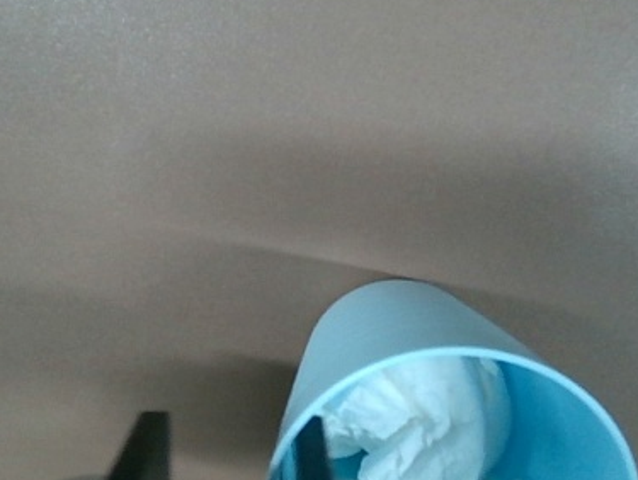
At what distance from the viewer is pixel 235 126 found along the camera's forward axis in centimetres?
19.9

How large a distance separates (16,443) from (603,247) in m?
0.204

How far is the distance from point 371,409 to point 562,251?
0.081 meters

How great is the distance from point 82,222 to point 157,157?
32 mm

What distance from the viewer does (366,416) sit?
18.2cm

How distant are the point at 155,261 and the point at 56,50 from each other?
71 mm

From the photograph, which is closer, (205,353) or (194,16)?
(194,16)

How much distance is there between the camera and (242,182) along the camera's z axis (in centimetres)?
20.3

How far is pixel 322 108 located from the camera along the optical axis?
198 millimetres

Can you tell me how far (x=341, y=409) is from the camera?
182 millimetres

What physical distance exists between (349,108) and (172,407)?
11.4 cm

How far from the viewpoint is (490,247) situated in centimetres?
21.0

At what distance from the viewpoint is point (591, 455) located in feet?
0.499

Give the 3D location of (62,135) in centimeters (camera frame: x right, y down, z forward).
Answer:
(-7.9, -3.2, 19.7)

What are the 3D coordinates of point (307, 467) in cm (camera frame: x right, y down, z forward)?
(-0.3, 4.7, 13.7)

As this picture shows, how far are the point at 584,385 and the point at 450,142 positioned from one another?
3.64 inches

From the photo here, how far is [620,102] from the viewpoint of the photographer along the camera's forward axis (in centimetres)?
20.2

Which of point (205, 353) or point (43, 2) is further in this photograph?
point (205, 353)

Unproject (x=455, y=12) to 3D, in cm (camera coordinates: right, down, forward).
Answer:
(3.9, -6.6, 19.4)

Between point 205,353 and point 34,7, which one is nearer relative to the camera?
point 34,7

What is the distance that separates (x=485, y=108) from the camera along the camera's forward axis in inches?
7.89
